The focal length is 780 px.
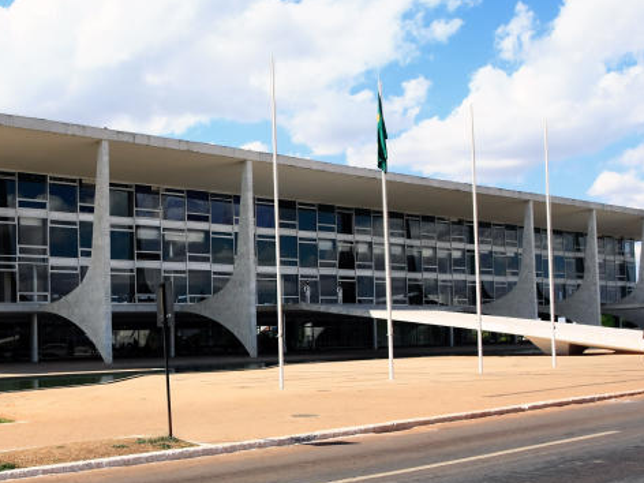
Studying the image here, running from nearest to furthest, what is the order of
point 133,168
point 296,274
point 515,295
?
point 133,168 < point 296,274 < point 515,295

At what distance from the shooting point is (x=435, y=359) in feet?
139

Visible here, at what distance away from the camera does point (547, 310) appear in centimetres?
7384

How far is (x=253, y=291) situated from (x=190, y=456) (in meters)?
34.7

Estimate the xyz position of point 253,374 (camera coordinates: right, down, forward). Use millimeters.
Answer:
(-2679, 5179, 30064)

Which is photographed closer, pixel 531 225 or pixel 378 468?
pixel 378 468

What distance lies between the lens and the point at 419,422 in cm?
1507

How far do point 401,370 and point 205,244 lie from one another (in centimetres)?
2267

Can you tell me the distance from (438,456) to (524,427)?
12.7ft

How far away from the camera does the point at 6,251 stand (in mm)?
41629

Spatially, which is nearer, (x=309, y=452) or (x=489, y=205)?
(x=309, y=452)

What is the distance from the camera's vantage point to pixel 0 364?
40.7m

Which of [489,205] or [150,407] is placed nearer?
[150,407]

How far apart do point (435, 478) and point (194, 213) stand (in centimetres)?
4336

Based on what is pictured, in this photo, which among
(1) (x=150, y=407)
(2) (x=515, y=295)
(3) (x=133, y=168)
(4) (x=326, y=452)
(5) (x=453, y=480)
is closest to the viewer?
(5) (x=453, y=480)

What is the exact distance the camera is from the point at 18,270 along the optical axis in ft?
138

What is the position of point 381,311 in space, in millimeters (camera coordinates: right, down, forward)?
(3668, 4521, 50886)

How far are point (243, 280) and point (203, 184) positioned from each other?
7.98 m

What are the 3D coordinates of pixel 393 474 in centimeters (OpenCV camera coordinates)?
(86, 287, 972)

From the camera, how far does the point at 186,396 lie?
2095 cm

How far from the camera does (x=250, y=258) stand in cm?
4664

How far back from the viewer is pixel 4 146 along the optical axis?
3830cm

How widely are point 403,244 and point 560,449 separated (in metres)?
54.2
